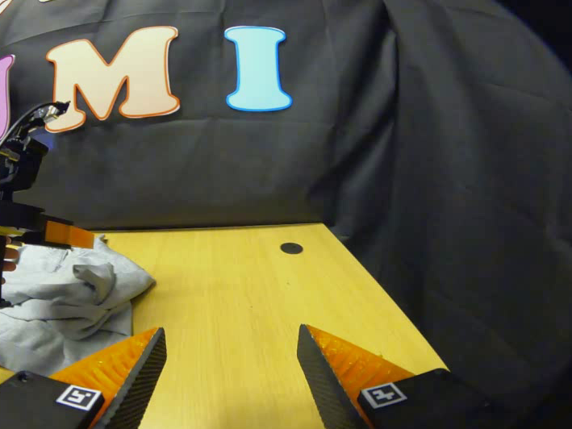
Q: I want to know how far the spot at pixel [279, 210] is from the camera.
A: approx. 0.734m
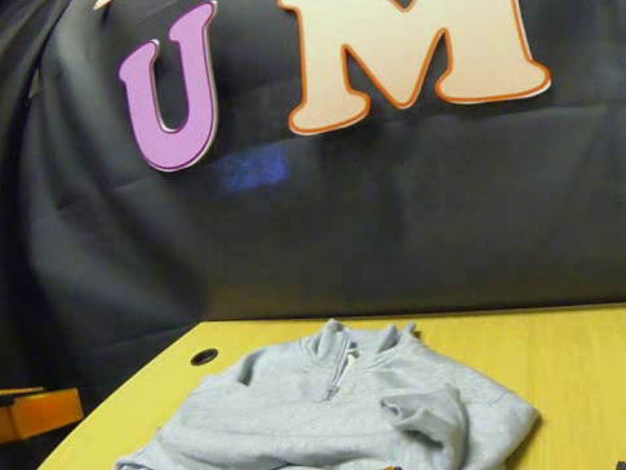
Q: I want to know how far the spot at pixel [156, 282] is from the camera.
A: approx. 0.860m
